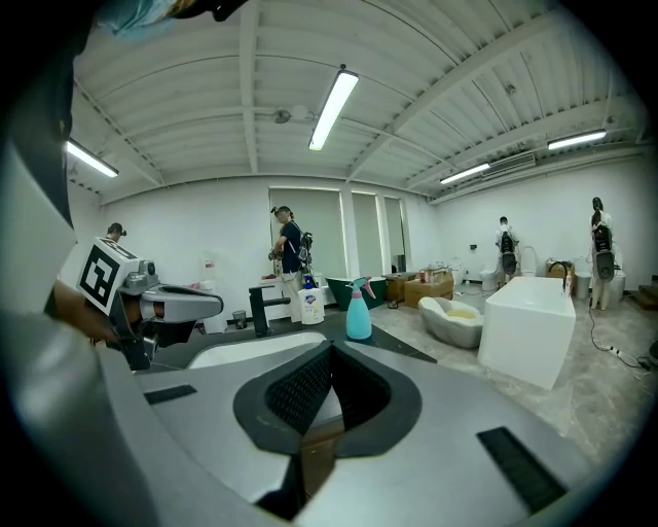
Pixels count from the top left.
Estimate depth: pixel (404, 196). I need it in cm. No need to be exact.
Looks like 404 cm.
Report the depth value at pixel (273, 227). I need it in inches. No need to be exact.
Maybe 114 in.
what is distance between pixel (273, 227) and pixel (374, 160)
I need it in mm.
They're about 2484 mm apart.
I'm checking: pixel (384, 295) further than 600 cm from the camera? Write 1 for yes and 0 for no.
0
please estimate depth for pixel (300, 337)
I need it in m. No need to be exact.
0.54 m, roughly.
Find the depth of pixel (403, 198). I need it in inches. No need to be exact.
Approximately 158 in.
